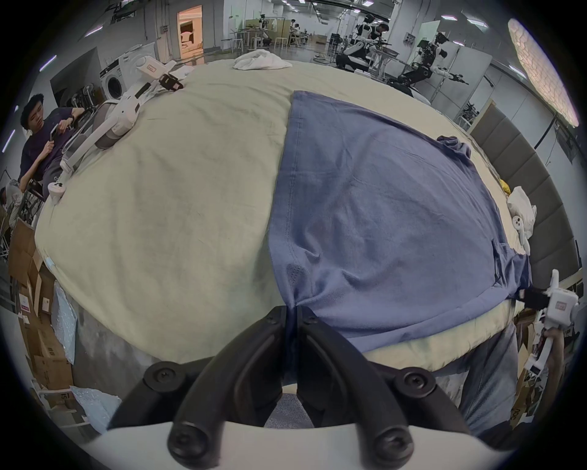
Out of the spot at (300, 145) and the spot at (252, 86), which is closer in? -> The spot at (300, 145) is closest.
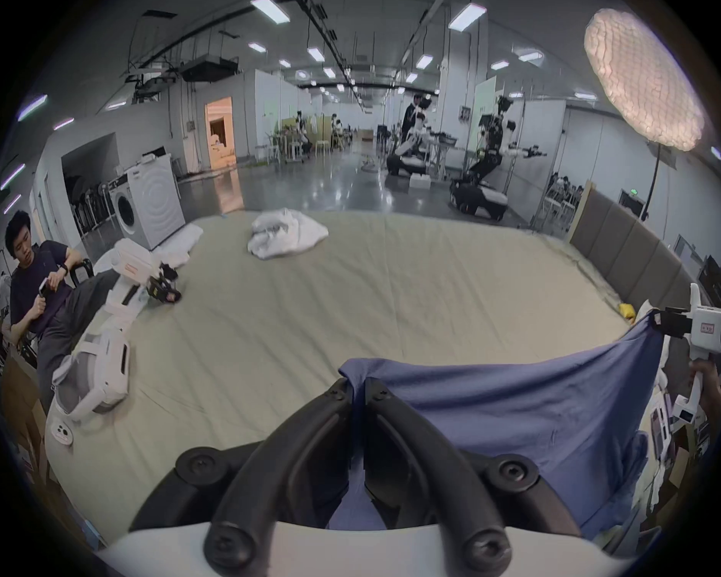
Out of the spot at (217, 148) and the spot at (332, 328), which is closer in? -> The spot at (332, 328) is closest.
